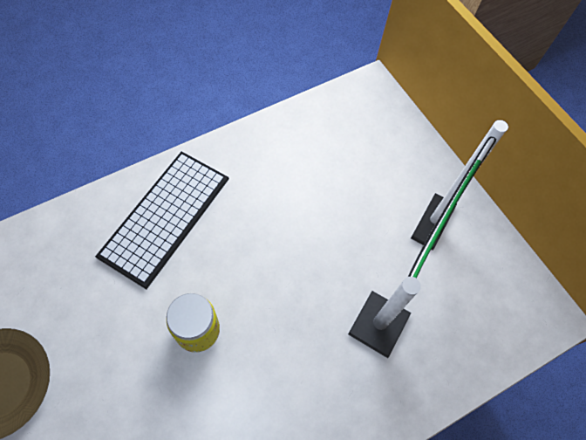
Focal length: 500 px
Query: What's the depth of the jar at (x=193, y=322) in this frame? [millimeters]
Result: 870 millimeters, roughly.
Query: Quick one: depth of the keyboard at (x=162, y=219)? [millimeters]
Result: 1054 millimeters or so.
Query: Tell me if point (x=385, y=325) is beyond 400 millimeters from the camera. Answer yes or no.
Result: Yes.
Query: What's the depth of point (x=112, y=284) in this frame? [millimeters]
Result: It's about 1006 millimeters away.
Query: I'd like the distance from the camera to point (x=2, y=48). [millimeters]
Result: 2160 millimeters, roughly.
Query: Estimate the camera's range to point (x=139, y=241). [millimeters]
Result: 1030 millimeters or so.
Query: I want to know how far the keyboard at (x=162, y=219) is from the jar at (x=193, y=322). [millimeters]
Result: They're about 276 millimeters apart.
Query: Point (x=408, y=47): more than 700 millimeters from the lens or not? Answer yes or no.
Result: Yes.
